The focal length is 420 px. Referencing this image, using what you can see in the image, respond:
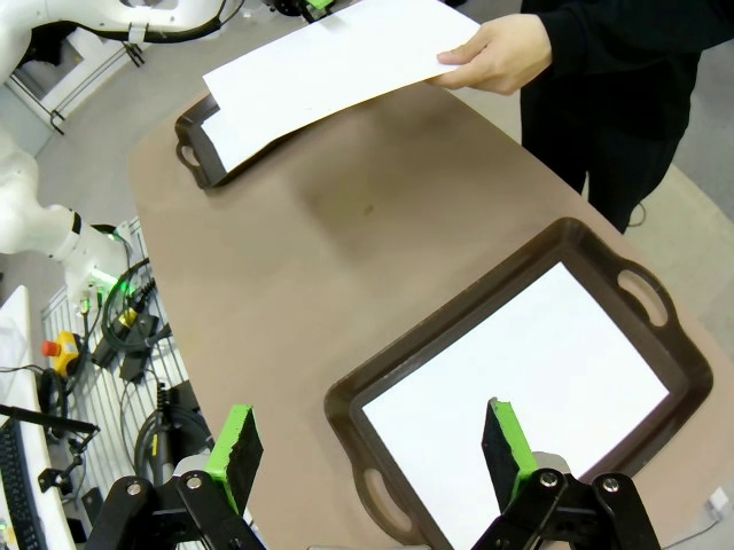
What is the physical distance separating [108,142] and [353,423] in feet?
10.090

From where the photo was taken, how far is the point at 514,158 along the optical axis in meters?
0.561

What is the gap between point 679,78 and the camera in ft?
1.451

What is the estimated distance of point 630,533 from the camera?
66mm

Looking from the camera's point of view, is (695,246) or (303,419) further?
(695,246)

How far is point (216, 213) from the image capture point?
675 mm

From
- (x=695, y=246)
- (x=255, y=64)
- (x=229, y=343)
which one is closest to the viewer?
(x=255, y=64)

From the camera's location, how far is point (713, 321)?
1123 millimetres

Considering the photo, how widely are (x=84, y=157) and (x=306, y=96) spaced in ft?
10.356

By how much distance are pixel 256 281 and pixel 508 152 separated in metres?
0.416

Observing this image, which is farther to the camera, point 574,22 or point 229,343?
point 229,343

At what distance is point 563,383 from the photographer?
1.378 feet

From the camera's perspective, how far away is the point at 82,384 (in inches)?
31.56

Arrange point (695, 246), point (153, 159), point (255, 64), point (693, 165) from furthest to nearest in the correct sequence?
point (693, 165) → point (695, 246) → point (153, 159) → point (255, 64)

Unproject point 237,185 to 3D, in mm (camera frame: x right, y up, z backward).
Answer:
(-227, 175, -686)

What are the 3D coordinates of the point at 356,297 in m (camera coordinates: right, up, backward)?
(-0.016, -0.015, -0.541)

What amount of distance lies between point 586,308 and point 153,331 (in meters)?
0.774

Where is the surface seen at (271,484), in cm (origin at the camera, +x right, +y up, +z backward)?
(-12.2, -24.9, -47.0)

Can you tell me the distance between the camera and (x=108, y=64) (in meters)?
2.977

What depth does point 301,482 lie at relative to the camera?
0.462 meters

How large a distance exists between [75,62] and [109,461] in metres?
3.859

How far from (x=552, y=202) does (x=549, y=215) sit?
0.023m
